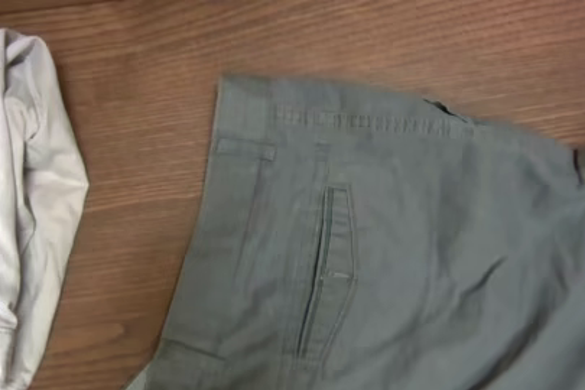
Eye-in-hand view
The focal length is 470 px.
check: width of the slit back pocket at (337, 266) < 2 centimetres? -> no
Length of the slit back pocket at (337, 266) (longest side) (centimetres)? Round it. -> 13 centimetres
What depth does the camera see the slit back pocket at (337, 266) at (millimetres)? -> 363 millimetres
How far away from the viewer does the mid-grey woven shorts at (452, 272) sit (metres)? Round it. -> 0.36 metres
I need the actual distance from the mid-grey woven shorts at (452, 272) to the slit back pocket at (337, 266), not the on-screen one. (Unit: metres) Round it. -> 0.09 metres
